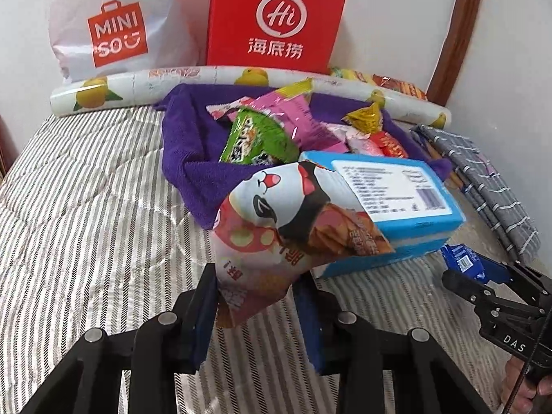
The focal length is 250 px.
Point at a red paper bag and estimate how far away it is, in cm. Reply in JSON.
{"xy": [277, 9], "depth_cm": 31.3}
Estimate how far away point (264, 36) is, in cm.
35.0
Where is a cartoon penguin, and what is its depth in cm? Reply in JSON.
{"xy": [281, 226], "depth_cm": 9.1}
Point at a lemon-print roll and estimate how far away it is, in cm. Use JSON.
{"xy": [138, 87], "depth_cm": 30.7}
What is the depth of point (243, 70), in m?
0.340
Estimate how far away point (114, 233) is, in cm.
18.6
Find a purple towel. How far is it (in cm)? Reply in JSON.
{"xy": [187, 144], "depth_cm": 22.2}
